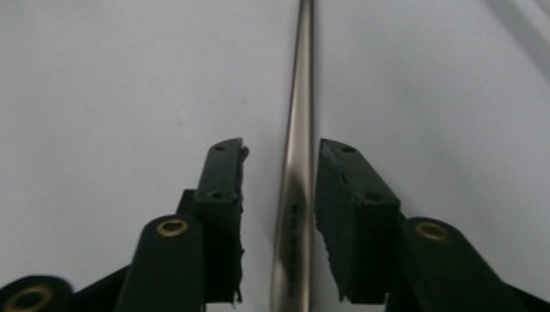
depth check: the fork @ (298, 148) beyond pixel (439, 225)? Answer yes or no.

yes

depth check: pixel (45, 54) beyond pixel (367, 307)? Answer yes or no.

yes

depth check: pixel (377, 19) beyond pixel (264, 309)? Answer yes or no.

yes

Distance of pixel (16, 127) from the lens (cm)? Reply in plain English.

The depth of pixel (16, 127) is 13.9 centimetres.

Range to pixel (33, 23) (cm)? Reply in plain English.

Relative to the camera, pixel (33, 23) sits at a depth of 15.0 centimetres.

